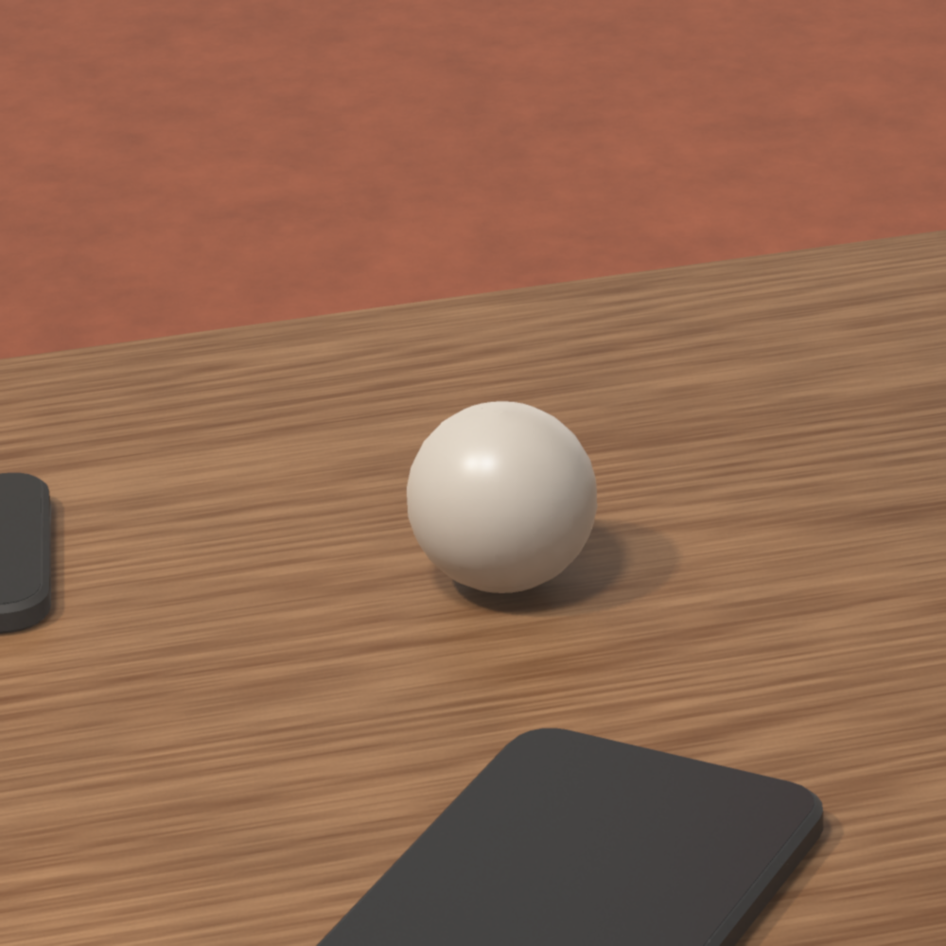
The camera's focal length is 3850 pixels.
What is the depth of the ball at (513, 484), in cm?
94.7
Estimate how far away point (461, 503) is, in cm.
93.0
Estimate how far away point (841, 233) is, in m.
3.403
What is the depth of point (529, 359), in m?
1.074
